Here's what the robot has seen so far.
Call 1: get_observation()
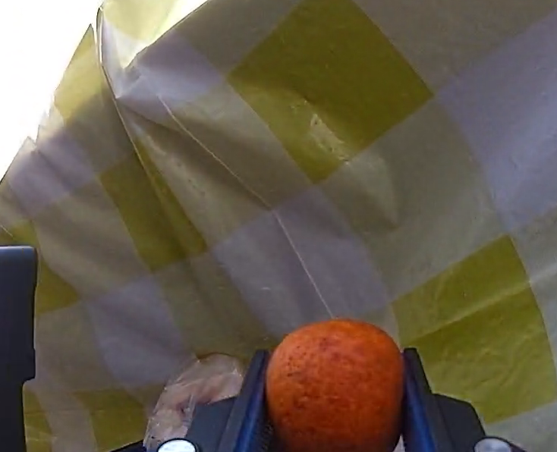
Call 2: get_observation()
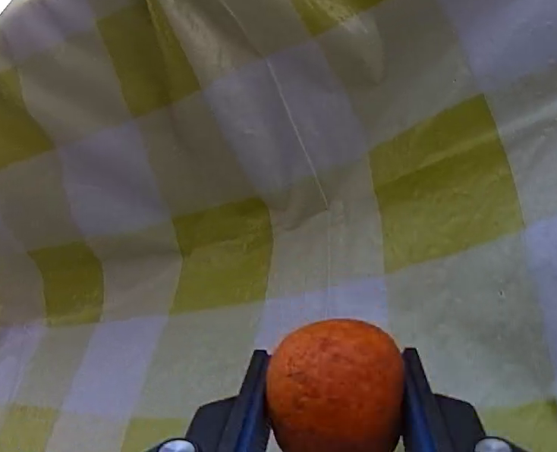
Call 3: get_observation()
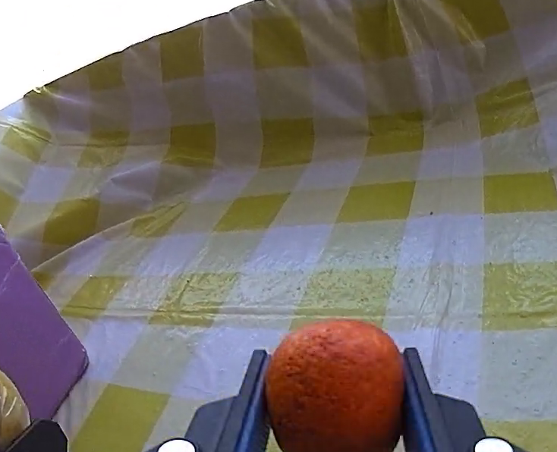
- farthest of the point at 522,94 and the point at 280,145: point at 280,145
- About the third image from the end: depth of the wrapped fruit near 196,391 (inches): 8.4
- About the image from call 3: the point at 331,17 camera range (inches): 17.4
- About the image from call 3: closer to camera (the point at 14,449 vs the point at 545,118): point at 14,449
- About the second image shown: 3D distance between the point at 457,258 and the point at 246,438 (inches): 4.1
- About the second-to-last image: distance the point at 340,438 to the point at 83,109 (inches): 8.1
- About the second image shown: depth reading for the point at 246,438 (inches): 3.2
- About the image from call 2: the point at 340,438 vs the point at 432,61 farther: point at 432,61
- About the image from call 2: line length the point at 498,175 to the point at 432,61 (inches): 2.1
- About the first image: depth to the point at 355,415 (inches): 3.6
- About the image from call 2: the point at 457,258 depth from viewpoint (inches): 6.1
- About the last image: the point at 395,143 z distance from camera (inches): 17.3
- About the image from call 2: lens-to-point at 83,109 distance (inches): 8.9
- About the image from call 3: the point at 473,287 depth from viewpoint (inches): 10.0
